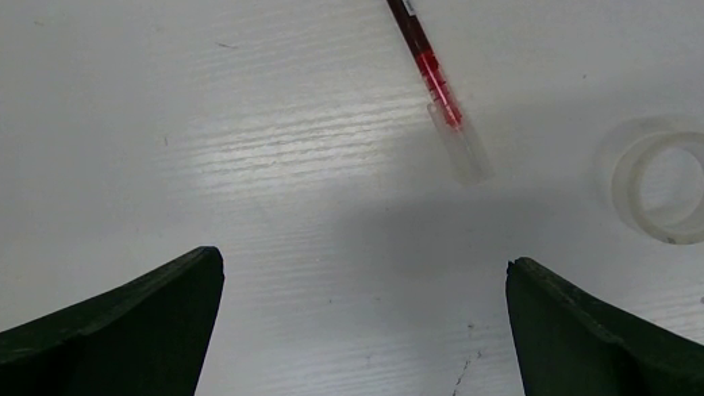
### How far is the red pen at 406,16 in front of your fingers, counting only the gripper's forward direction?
0.142 meters ahead.

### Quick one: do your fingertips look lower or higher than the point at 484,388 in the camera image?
In the camera image, the fingertips appear higher than the point at 484,388.

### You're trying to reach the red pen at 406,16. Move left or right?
Right.

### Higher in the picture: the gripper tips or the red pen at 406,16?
In the picture, the red pen at 406,16 appears higher than the gripper tips.

